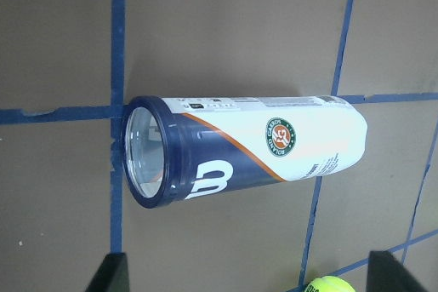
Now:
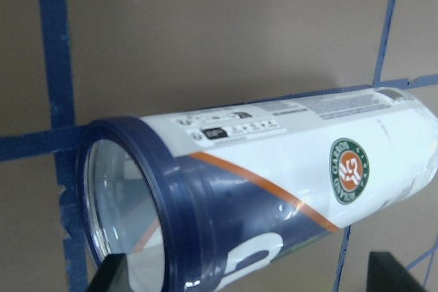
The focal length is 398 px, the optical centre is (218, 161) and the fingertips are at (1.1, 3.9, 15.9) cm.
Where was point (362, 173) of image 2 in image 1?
[290, 139]
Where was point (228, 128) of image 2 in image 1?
[204, 105]
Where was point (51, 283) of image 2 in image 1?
[101, 197]
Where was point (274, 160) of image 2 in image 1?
[229, 122]
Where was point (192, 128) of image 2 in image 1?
[184, 102]
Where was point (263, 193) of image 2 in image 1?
[220, 137]
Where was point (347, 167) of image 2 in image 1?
[278, 134]
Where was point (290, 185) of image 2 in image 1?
[237, 136]
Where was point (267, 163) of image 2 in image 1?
[224, 123]
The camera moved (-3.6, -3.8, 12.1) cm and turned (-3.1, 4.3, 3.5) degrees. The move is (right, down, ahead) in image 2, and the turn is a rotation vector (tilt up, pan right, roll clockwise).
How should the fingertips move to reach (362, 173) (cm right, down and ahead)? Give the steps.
In image 1: (290, 139)
Lens distortion: small
Without the rotation = (290, 139) rotated by (3.1, -4.3, -3.5) degrees = (258, 114)
Shift in x = 258 - 362 = -104 px
Pixels from centre = 258 - 218 = 40 px
Depth = (focal length * move right - pixels from centre * move ahead) / shift = (398 * (-3.6) - 40 * 12.1) / (-104) = (-1432.8 - 484) / (-104) = -1916.8 / (-104) = 18.4 cm
Right of the camera = (x - centre x) * depth / focal length = (362 - 218) * 18.4 / 398 = 6.7 cm
Down from the camera = (y - centre y) * depth / focal length = (173 - 161) * 18.4 / 398 = 0.6 cm
Offset = (right, down, depth) - fingertips = (6.7, 0.6, 18.4) - (1.1, 3.9, 15.9) = (5.6, -3.3, 2.5) cm
Is that point where the fingertips would close? no
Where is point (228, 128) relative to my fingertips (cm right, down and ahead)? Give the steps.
In image 1: (204, 105)
Lens distortion: small
Without the rotation = (204, 105) rotated by (3.1, -4.3, -3.5) degrees = (170, 84)
Shift in x = 170 - 228 = -58 px
Pixels from centre = 170 - 218 = -48 px
Depth = (focal length * move right - pixels from centre * move ahead) / shift = (398 * (-3.6) - (-48) * 12.1) / (-58) = (-1432.8 - (-580.8)) / (-58) = -852 / (-58) = 14.7 cm
Right of the camera = (x - centre x) * depth / focal length = (228 - 218) * 14.7 / 398 = 0.4 cm
Down from the camera = (y - centre y) * depth / focal length = (128 - 161) * 14.7 / 398 = -1.2 cm
Offset = (right, down, depth) - fingertips = (0.4, -1.2, 14.7) - (1.1, 3.9, 15.9) = (-0.7, -5.1, -1.2) cm
Is that point where the fingertips would close? no
